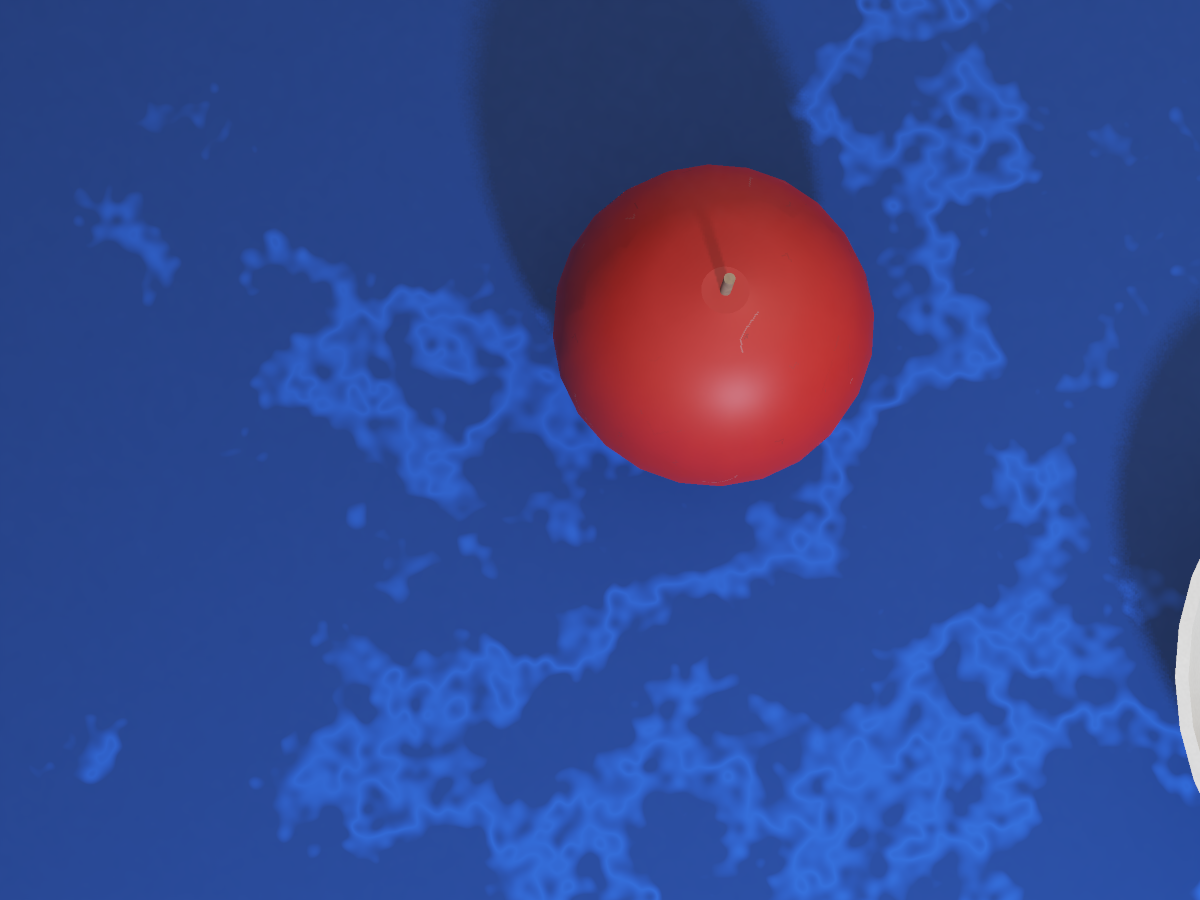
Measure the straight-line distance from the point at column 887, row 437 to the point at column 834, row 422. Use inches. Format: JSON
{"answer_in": 1.8}

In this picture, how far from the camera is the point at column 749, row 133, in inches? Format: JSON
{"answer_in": 25.9}

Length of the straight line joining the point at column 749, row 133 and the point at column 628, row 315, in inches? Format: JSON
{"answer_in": 3.7}

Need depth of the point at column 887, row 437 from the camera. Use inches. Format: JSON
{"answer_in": 25.4}

